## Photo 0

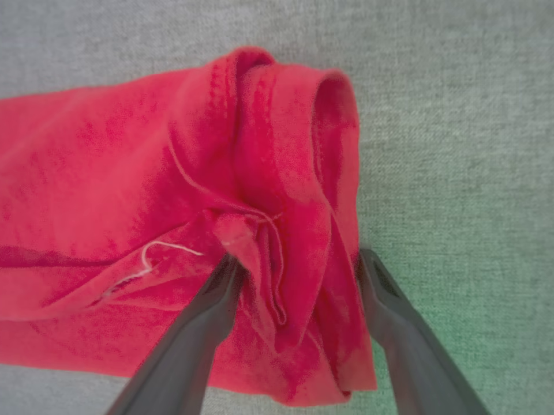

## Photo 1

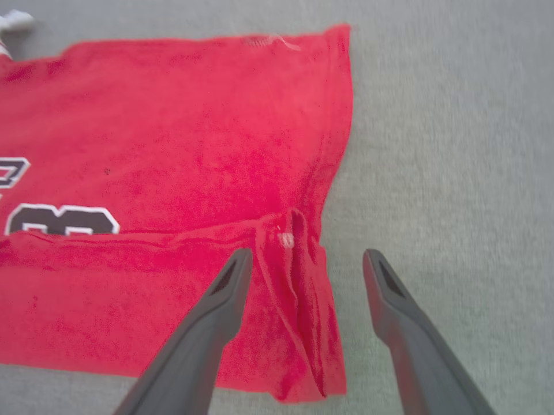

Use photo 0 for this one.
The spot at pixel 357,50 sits 8.9 centimeters from the camera.
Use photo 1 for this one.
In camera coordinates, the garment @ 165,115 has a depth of 20.4 centimeters.
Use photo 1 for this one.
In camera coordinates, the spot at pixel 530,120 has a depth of 17.6 centimeters.
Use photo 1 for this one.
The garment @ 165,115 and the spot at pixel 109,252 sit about 9.8 centimeters from each other.
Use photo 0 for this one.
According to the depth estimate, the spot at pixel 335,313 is 9.5 centimeters from the camera.
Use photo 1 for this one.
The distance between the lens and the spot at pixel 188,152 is 18.9 centimeters.
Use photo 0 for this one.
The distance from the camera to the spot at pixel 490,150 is 8.1 centimeters.
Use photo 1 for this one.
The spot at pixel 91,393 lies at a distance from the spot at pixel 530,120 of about 33.3 centimeters.
